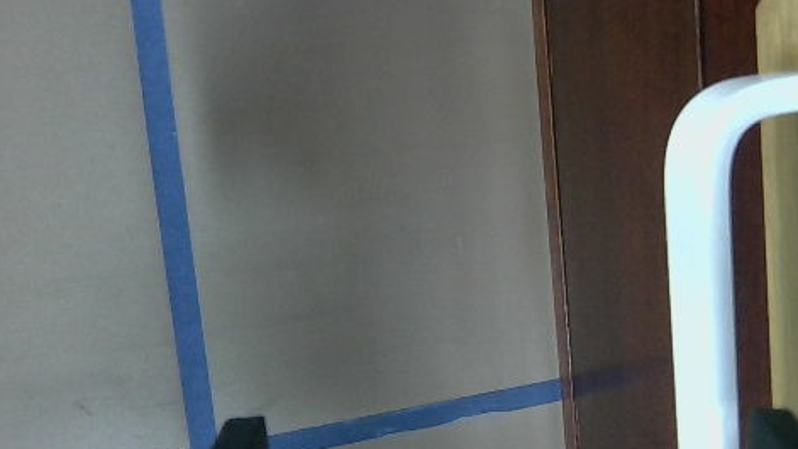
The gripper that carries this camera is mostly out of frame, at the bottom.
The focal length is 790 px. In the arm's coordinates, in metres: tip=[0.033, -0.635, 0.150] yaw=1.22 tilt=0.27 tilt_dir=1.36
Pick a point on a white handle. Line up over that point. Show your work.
White handle: at (714, 121)
Where the gripper would land: (372, 269)
Error right in the image: about 0.041 m
Error up in the image: about 0.062 m
Image right, in the arm's axes = (cos(yaw), sin(yaw)) = (cos(1.22), sin(1.22)) = (0.344, 0.939)
Image up, in the arm's axes = (-sin(yaw), cos(yaw)) = (-0.939, 0.344)
Move = error right * image right + error up * image up = 0.041 * (0.344, 0.939) + 0.062 * (-0.939, 0.344) = (-0.044, 0.060) m
Goal = tip + move = (0.033, -0.635) + (-0.044, 0.060) = (-0.011, -0.575) m
Distance to move = sqrt((-0.044)^2 + 0.060^2) = 0.074 m
Already lined up (within 0.02 m)? 0.074 >= 0.02, so no
